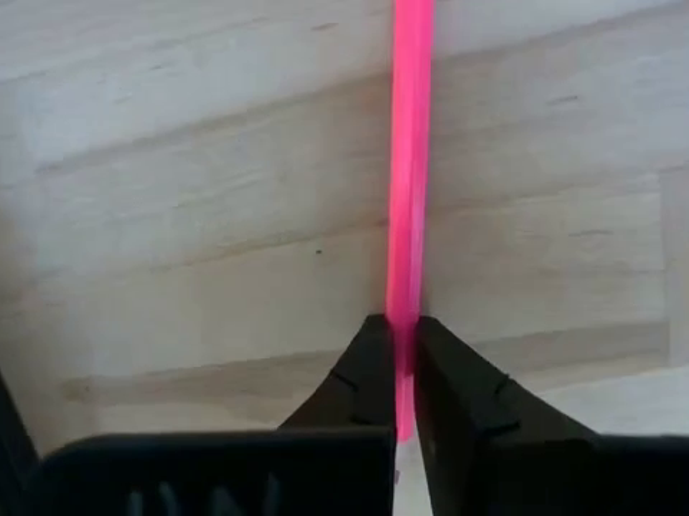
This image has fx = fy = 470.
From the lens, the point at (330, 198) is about 0.099 m away.
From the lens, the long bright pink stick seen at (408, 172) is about 0.094 m away.
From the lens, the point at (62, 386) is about 0.120 m away.
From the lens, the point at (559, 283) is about 0.100 m away.
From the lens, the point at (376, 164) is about 0.096 m away.
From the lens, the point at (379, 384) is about 0.071 m away.
